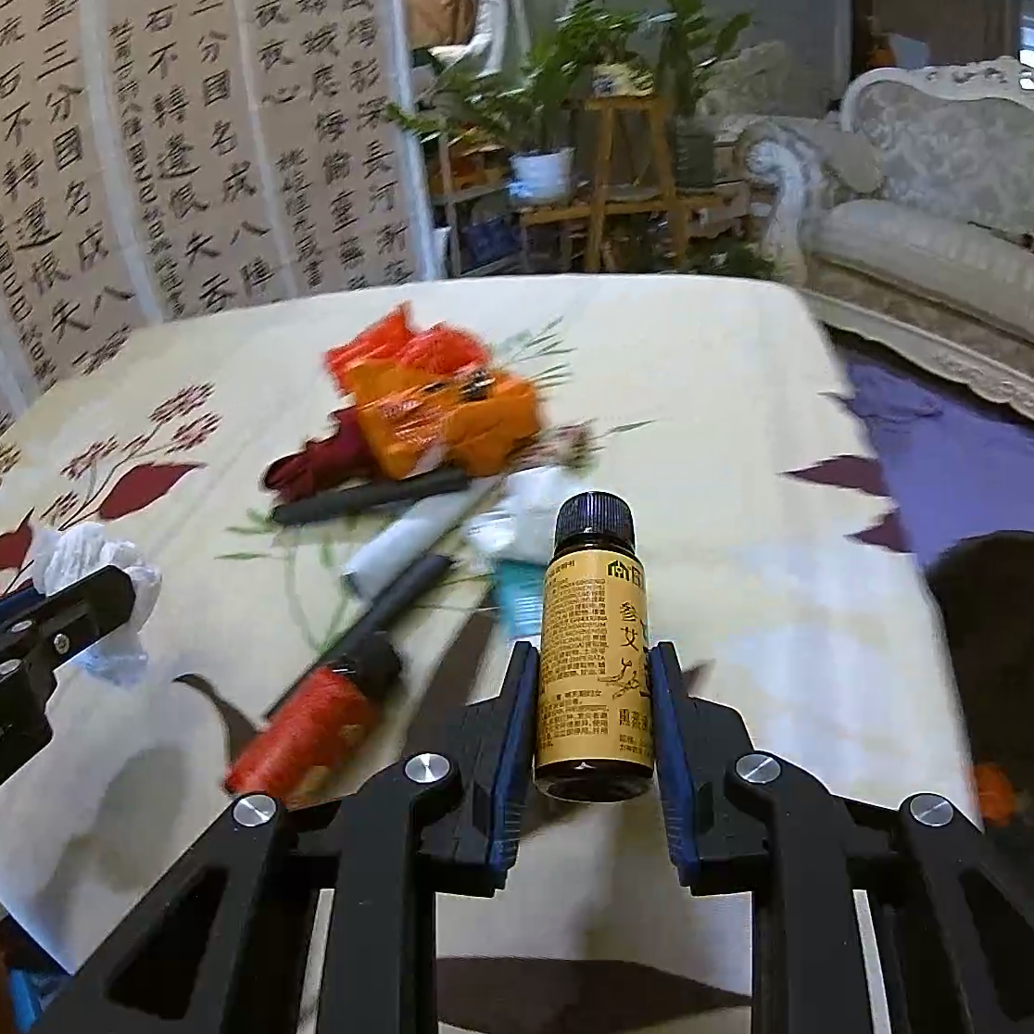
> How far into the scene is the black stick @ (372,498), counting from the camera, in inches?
about 9.0 in
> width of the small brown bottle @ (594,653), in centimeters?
about 2.2 cm
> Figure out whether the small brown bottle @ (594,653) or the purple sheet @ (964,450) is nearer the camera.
the small brown bottle
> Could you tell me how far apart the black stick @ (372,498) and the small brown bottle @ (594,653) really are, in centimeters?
about 15.7 cm
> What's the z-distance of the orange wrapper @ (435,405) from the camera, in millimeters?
about 225 mm
